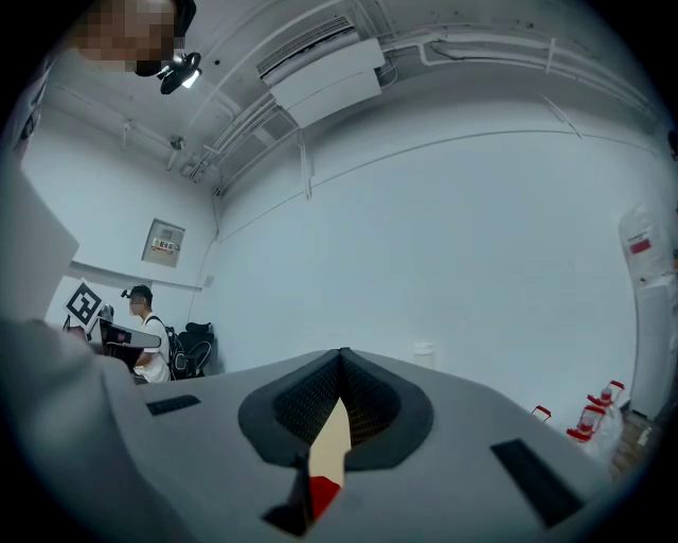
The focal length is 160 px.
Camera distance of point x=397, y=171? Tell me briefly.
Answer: Point x=397, y=171 sits about 37.3 inches away.
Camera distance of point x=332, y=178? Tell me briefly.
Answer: Point x=332, y=178 sits about 46.9 inches away.
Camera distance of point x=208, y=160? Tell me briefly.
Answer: Point x=208, y=160 sits about 60.2 inches away.
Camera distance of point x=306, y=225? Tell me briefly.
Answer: Point x=306, y=225 sits about 47.1 inches away.
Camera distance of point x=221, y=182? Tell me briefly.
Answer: Point x=221, y=182 sits about 76.3 inches away.
